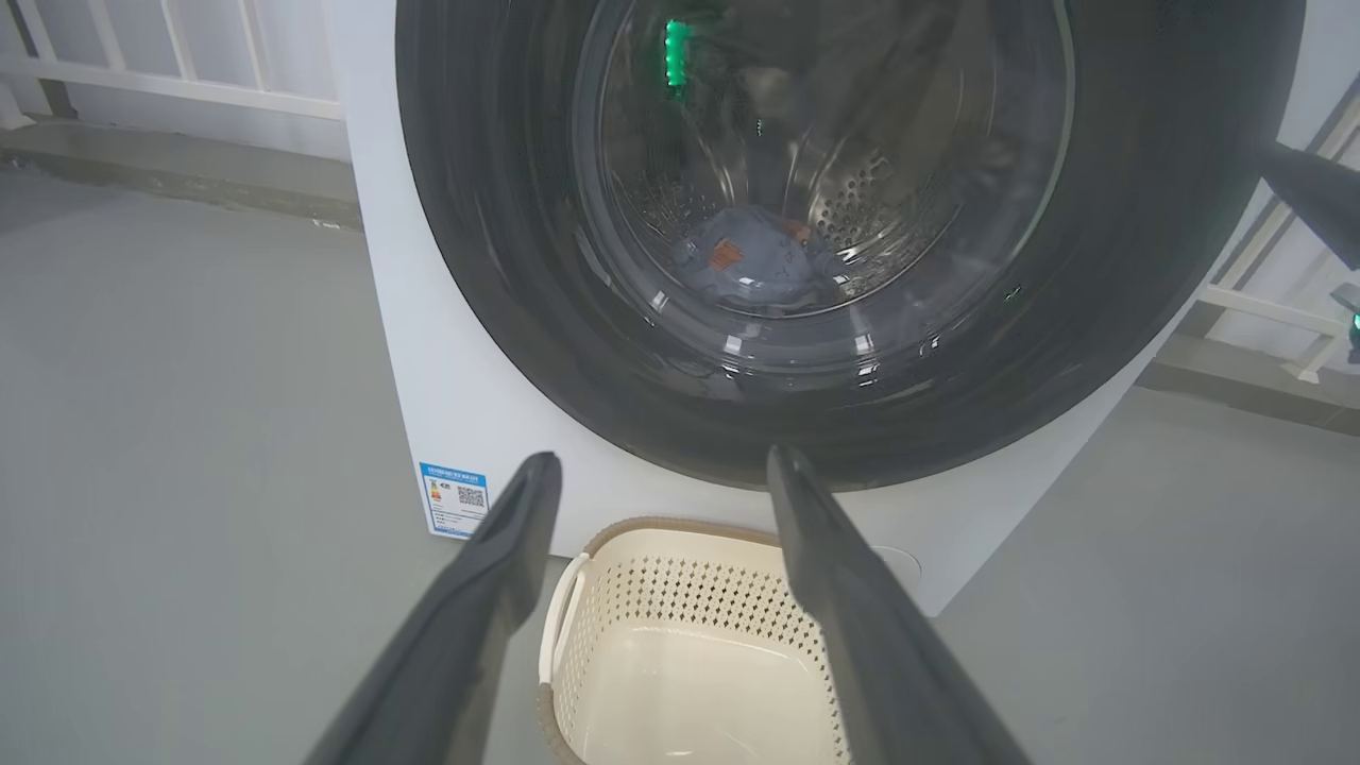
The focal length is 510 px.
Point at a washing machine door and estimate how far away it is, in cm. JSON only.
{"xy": [500, 211], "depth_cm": 32.1}
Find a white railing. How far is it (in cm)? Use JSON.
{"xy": [170, 85], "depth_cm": 90.6}
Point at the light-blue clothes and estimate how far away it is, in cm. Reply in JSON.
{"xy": [745, 267], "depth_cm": 44.7}
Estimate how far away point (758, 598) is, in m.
0.518
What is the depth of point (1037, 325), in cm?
32.1
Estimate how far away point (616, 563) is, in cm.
48.1
